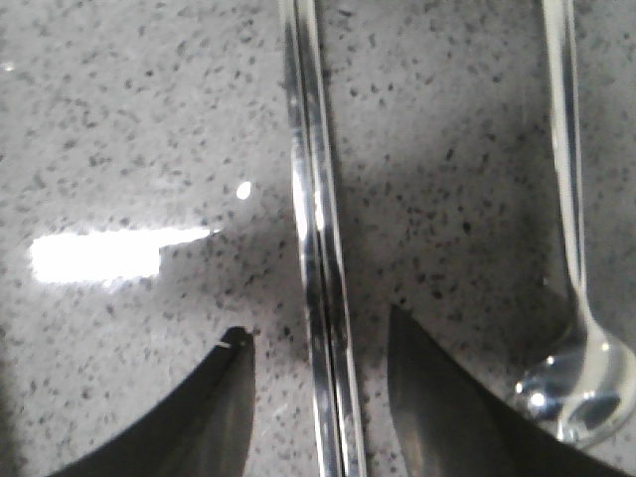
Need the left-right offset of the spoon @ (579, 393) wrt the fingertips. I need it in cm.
Right by 7.4 centimeters
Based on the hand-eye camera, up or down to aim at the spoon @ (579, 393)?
Down
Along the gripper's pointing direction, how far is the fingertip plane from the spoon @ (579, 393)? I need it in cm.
Around 2.1 centimeters
